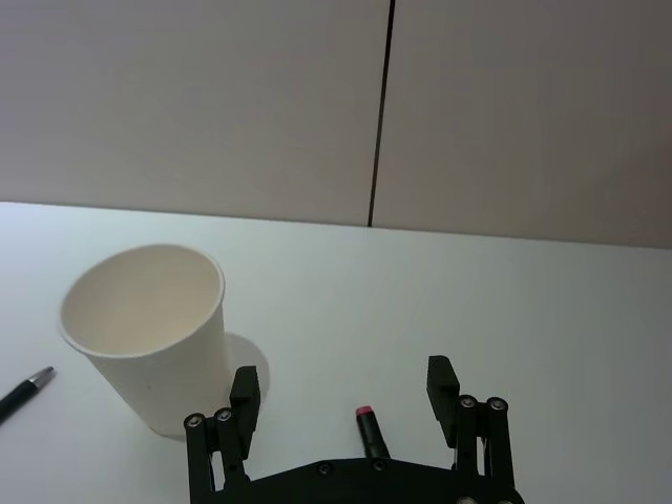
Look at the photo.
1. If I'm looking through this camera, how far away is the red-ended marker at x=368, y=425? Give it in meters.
0.287 m
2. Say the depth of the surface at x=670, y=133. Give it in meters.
0.371 m
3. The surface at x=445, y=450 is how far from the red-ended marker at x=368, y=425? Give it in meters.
0.059 m
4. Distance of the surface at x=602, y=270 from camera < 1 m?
yes
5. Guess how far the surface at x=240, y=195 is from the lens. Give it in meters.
0.461 m
